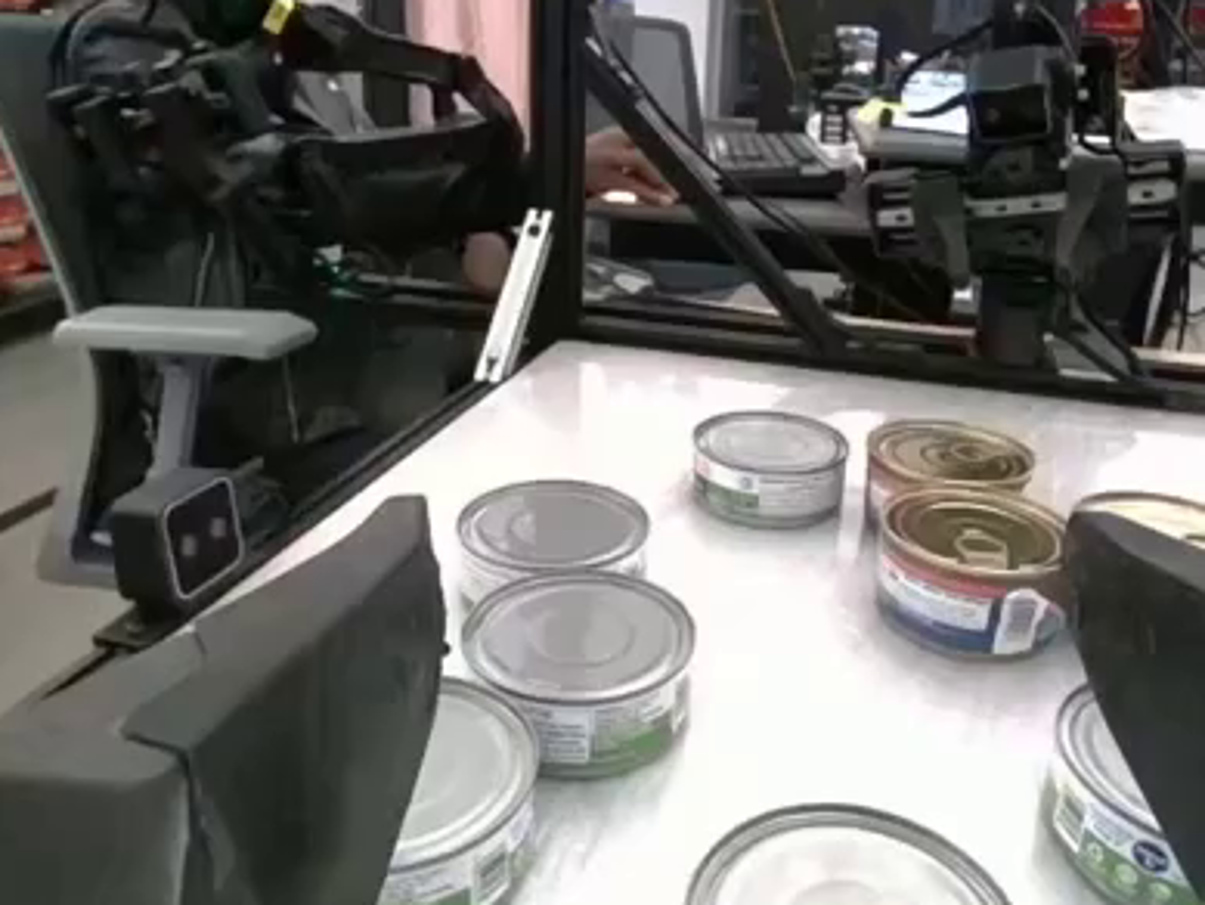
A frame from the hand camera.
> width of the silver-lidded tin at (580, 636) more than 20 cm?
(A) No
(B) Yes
A
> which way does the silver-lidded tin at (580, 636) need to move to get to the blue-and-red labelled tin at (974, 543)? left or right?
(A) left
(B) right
B
